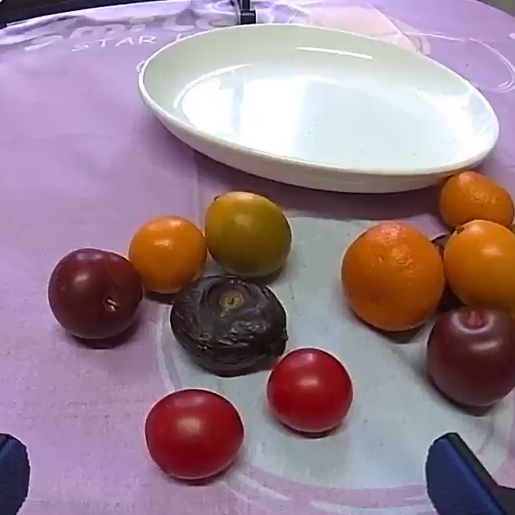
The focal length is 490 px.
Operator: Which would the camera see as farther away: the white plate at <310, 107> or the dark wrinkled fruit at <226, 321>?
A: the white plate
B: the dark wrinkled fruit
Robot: A: the white plate
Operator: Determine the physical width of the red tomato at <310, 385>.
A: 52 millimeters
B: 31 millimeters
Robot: B: 31 millimeters
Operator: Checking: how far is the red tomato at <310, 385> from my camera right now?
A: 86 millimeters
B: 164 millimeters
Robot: B: 164 millimeters
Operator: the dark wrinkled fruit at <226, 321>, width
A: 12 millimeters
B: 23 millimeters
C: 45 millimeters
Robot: C: 45 millimeters
